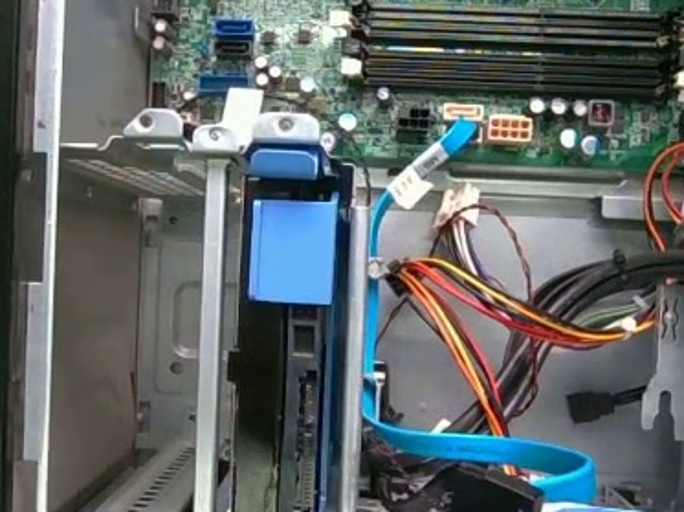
In camera coordinates, pixel (88,8) has a depth of 10.5in.
Looking at the disk at pixel (285,443) and pixel (620,180), the camera sits closer to the disk at pixel (285,443).
The camera depth at pixel (354,256) is 7.8in.
Straight-line distance, pixel (327,15) to the disk at pixel (285,443): 8.3in.
Taking depth into account, pixel (490,195) and pixel (319,322) are 6.8in apart.
Along the camera's viewing axis, pixel (252,142) is 7.4in out.
In the comparison between pixel (319,322) and pixel (327,15), the closer to the camera is pixel (319,322).
